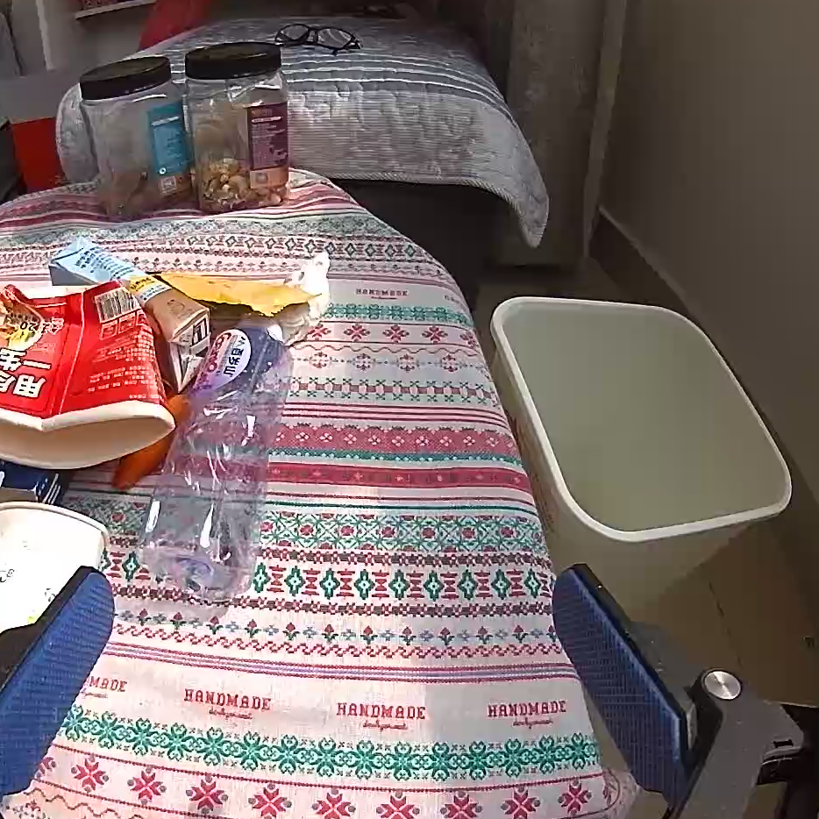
Query: To touch the bottle @ (202, 521) and then the cup, should the gripper travel to the left or right?
a. left
b. right
Result: a. left
Query: Which side of the frame, left or right, is free of the bin @ (650, 457)?
a. left
b. right
Result: a. left
Query: If the cup were nudged slightly to the right in the image, would the gap between it and the bottle @ (202, 521) in the photo shrink?
a. no
b. yes
Result: b. yes
